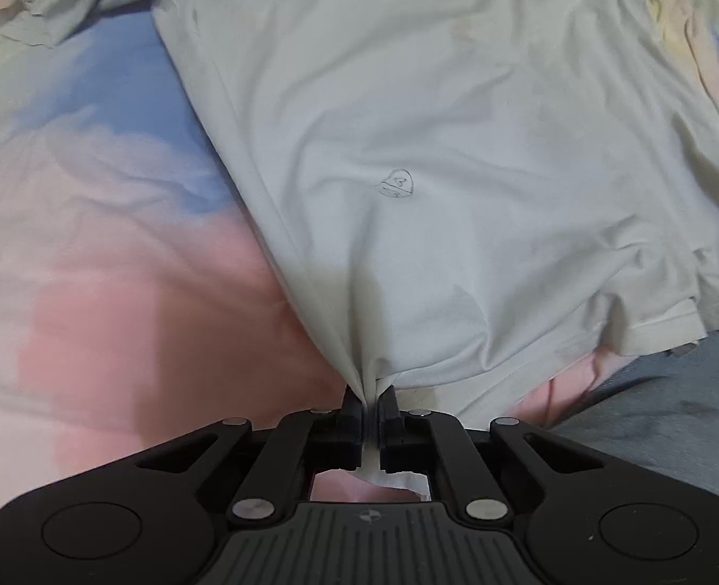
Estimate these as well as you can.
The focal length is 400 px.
(1) Determine whether pixel (75, 426) or pixel (97, 492) is closer to the camera.
Solution: pixel (97, 492)
(2) Pixel (615, 79) vs pixel (134, 194): is the first one farther from the camera? Reply YES or NO.
Solution: YES
(3) Please tell me the depth of pixel (493, 87) as seen from the camera. Measure in mm. Just the number.
Solution: 222
(4) Need depth of pixel (124, 227) from the camera. Measure in mm. Just the number.
Solution: 178
(5) Please report the distance between the lens and pixel (187, 5). Measure in mm. Just the number.
Solution: 210
(6) How far apart are pixel (187, 5) and pixel (134, 194) in real space, point to point, in mm? Just the number.
Solution: 158
